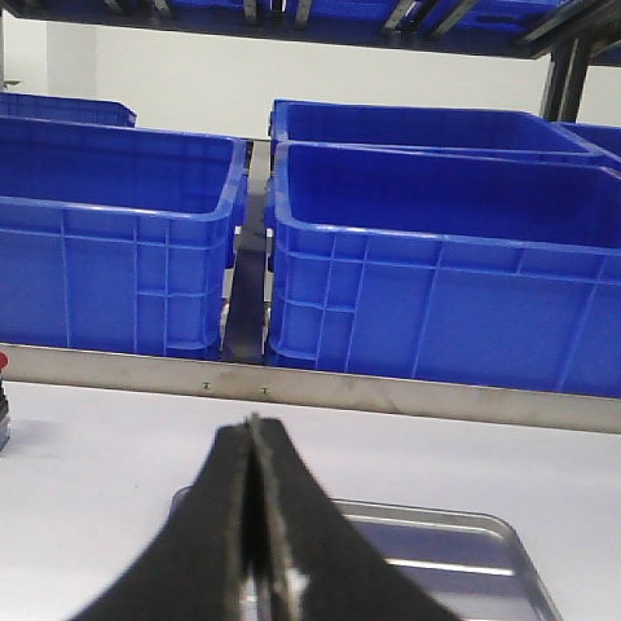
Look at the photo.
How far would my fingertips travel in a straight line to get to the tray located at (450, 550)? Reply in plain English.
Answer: approx 36.2 cm
